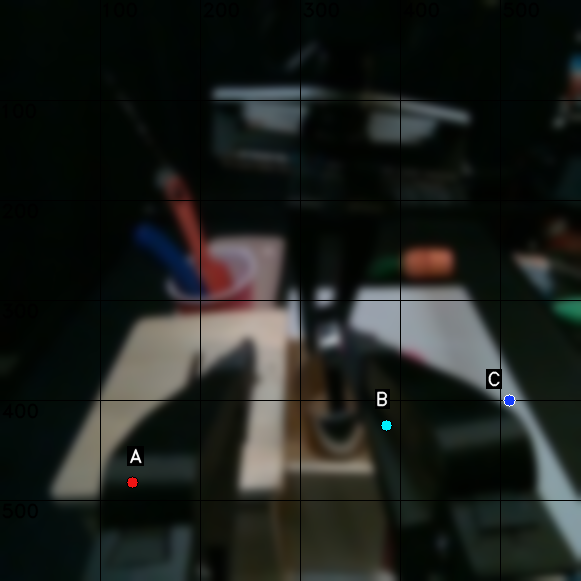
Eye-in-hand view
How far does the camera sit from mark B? 11.7 cm
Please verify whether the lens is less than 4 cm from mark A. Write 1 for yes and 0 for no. 0
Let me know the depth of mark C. 44.1 cm
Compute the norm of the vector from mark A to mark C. 48.7 cm
